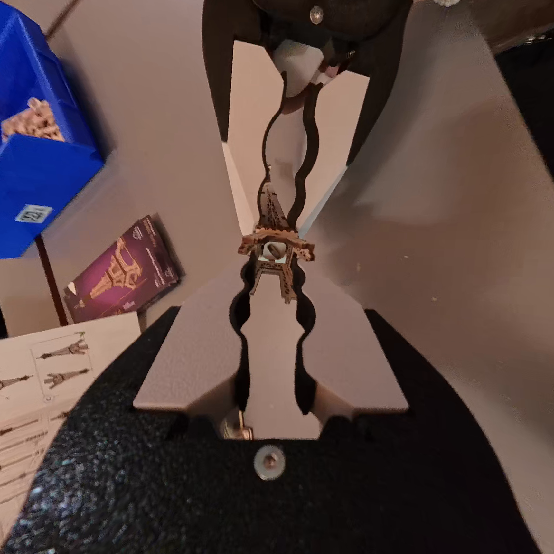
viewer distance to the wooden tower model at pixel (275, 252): 0.151 metres
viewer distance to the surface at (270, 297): 0.275 metres
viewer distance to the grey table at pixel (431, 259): 0.221 metres
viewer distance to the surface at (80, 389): 0.298 metres
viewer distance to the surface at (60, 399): 0.287 metres
